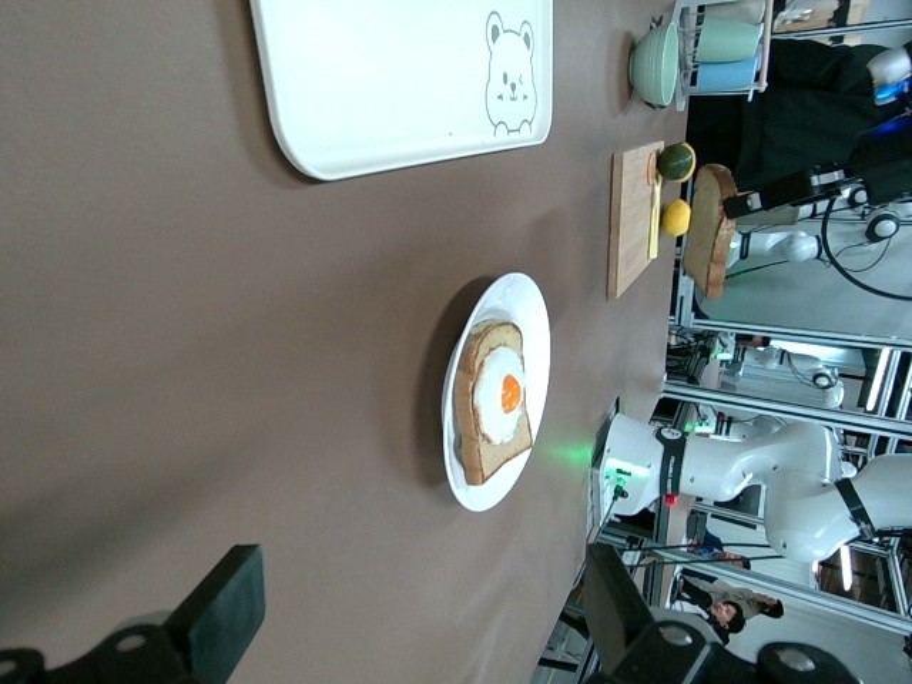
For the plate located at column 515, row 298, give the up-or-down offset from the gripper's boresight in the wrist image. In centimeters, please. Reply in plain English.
Roughly 7.7 centimetres up.
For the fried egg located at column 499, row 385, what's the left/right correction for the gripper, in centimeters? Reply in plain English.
About 4.5 centimetres to the right, I think.
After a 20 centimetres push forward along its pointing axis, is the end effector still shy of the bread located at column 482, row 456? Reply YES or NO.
YES
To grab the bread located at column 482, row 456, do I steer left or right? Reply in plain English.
Right.
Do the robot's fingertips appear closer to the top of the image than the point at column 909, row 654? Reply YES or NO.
YES.
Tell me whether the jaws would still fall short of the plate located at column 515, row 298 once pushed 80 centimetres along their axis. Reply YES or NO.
NO
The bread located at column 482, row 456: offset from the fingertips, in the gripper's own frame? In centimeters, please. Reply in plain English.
You'd move 2.9 centimetres to the right, 6.1 centimetres down and 31.6 centimetres forward.
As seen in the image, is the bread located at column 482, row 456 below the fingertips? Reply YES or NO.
NO.
